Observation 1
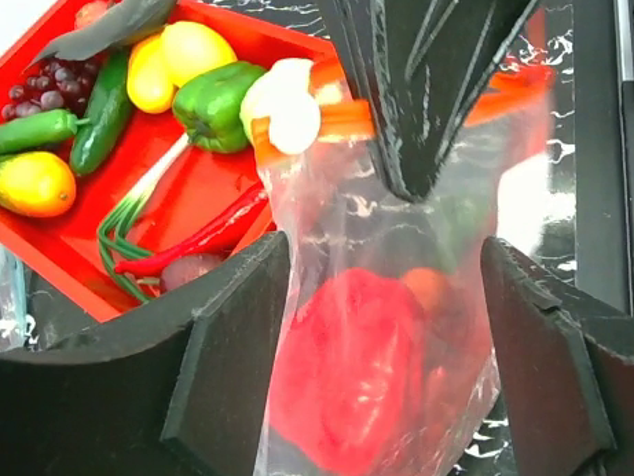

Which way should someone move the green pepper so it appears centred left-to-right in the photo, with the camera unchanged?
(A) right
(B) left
A
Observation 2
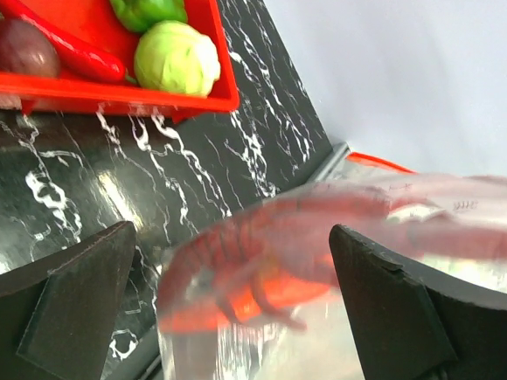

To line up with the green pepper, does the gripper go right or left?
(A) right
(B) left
B
